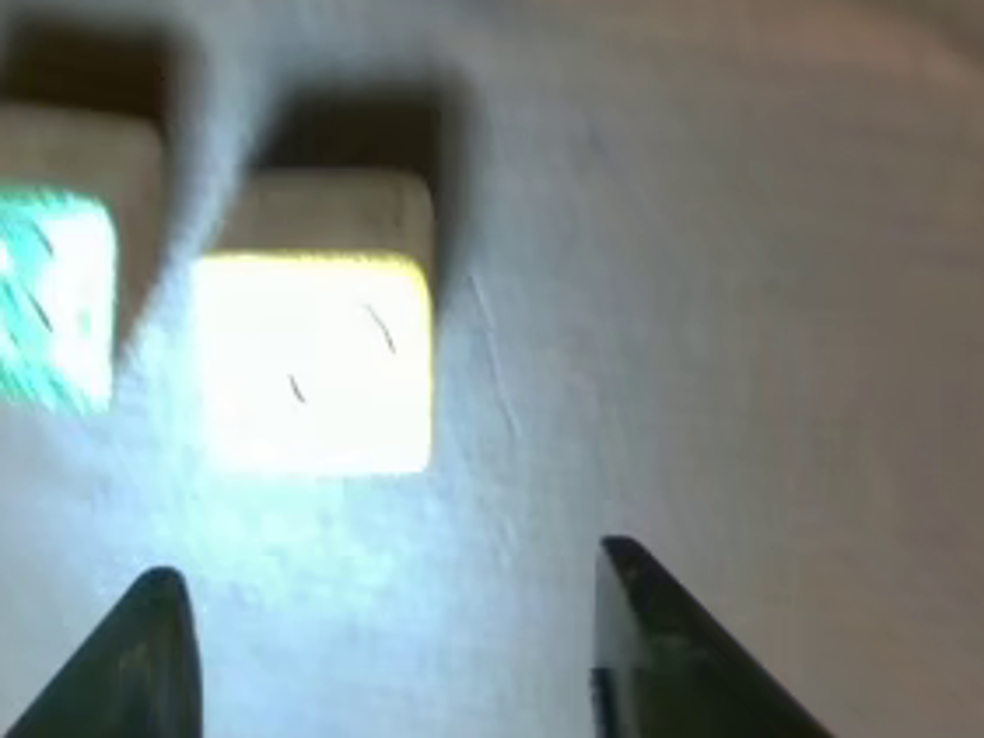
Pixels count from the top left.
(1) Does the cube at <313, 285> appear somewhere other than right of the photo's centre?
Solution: Yes.
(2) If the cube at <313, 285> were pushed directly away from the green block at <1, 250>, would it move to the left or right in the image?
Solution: Right.
